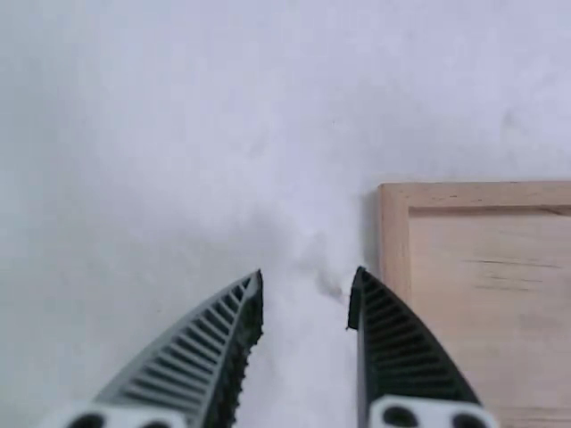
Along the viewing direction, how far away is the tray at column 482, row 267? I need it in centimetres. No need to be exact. 15
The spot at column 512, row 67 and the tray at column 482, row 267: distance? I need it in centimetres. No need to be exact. 8
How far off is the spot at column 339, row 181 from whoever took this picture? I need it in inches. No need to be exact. 6
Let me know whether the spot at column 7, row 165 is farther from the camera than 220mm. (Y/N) N
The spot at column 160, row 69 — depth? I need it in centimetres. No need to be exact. 17
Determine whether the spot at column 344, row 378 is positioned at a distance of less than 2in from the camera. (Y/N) N
